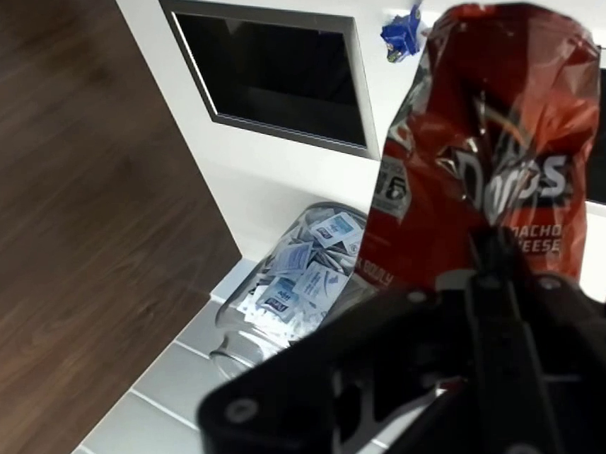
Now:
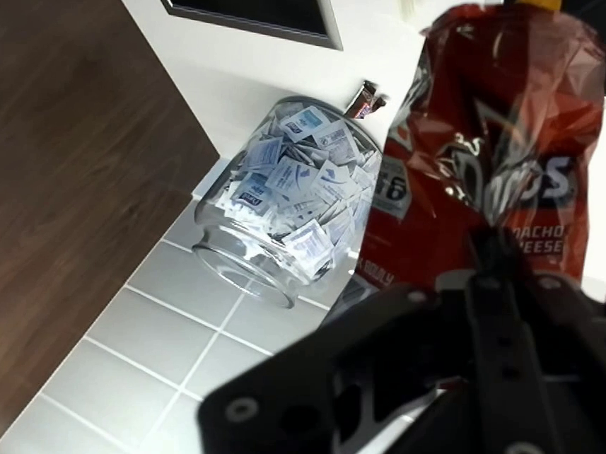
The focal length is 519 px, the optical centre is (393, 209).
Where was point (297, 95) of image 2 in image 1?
[329, 201]
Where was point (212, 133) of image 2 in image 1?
[237, 234]
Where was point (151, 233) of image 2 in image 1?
[165, 334]
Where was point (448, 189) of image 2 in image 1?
moved
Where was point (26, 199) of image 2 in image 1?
[47, 295]
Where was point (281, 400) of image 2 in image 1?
on the gripper
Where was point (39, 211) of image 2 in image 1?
[58, 307]
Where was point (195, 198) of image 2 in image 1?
[214, 299]
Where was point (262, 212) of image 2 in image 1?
[287, 319]
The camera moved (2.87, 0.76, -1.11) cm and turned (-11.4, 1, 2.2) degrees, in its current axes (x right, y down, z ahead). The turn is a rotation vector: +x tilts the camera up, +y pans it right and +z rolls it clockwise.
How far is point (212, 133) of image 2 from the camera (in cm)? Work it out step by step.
In image 1: (237, 234)
Lens distortion: small
Corrected for the turn = (237, 234) rotated by (11.4, -1, -2.2) degrees = (225, 136)
Parallax in x = 225 - 212 = 13 px
Pixels from centre = 225 - 393 = -168 px
Depth = (focal length · move right - pixels from centre · move ahead) / parallax = (519 · 2.87 - (-168) · (-1.11)) / 13 = (1489.53 - 186.48) / 13 = 1303.05 / 13 = 100.2 cm
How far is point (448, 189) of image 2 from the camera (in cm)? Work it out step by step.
In image 1: it moved, so can't triangulate
Estimated depth ≈ 16.2 cm
